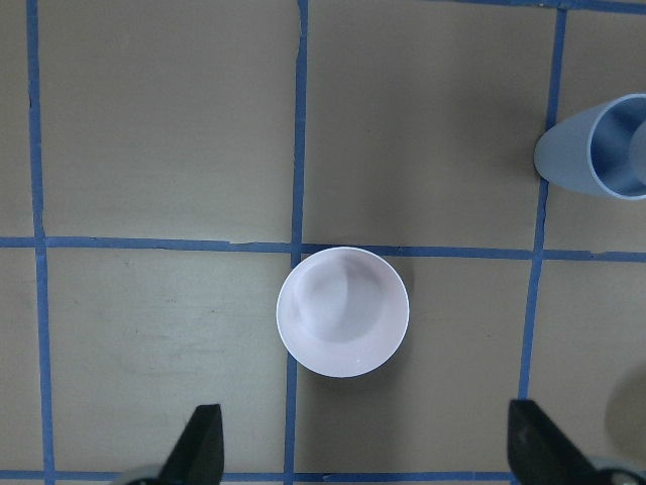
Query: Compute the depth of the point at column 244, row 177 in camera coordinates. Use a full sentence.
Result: The camera is separated from the point at column 244, row 177 by 44.3 cm.
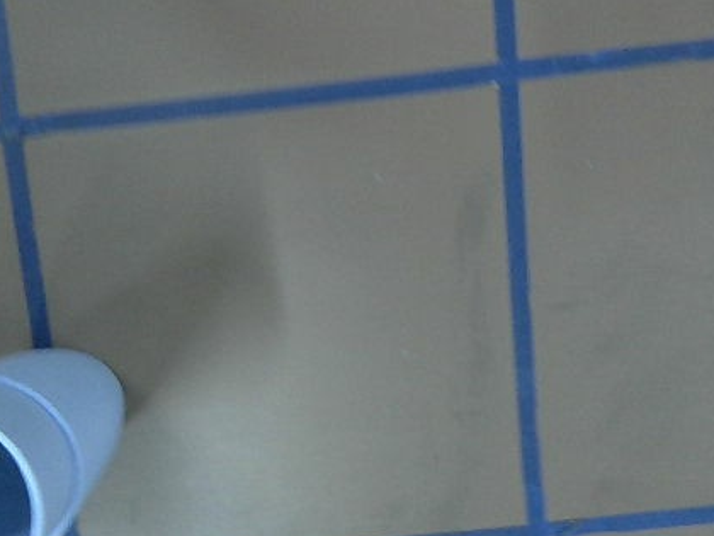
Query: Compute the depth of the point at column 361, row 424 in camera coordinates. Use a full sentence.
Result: The camera is separated from the point at column 361, row 424 by 40.5 cm.
